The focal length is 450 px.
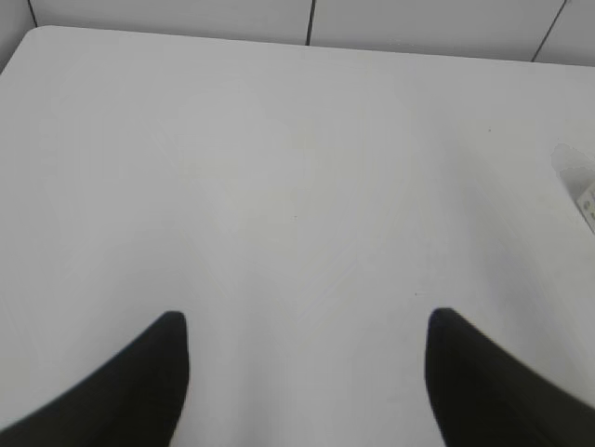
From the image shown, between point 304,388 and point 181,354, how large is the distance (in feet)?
0.64

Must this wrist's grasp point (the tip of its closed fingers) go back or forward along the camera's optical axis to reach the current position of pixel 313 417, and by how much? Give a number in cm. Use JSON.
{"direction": "forward", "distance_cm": 15.7}

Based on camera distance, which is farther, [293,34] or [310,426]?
[293,34]

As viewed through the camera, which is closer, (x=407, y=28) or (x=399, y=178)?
(x=399, y=178)

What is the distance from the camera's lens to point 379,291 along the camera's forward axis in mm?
342

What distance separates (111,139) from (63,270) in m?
0.15

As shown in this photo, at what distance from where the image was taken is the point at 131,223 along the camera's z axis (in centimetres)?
36.3

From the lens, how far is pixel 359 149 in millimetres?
455

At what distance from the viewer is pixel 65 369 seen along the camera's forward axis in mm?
284

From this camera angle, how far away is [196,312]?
31.6 centimetres

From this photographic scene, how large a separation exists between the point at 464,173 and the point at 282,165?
17.7 centimetres

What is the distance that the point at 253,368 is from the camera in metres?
0.29

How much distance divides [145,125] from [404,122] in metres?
0.27

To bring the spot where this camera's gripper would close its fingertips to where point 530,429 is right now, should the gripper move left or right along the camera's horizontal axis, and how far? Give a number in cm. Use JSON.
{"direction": "right", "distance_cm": 3.3}

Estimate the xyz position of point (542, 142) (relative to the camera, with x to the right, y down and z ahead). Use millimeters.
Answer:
(261, -74, 497)

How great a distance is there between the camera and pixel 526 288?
35.7 centimetres

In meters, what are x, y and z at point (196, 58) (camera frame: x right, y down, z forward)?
(-0.122, -0.180, 0.541)

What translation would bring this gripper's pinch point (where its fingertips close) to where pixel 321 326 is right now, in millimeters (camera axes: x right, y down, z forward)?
(12, 48, 198)

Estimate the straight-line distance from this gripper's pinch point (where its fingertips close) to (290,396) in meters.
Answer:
0.18

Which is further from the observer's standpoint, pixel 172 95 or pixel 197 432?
pixel 172 95

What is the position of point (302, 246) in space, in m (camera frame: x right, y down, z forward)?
(0.002, 0.029, 0.365)

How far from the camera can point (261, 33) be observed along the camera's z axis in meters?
0.60

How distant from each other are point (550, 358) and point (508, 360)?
0.898 ft

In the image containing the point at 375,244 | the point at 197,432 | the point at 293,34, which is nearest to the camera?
the point at 197,432

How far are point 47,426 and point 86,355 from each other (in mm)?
246

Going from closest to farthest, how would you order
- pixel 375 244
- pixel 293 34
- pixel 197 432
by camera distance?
pixel 197 432, pixel 375 244, pixel 293 34

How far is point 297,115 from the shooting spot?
19.11 inches
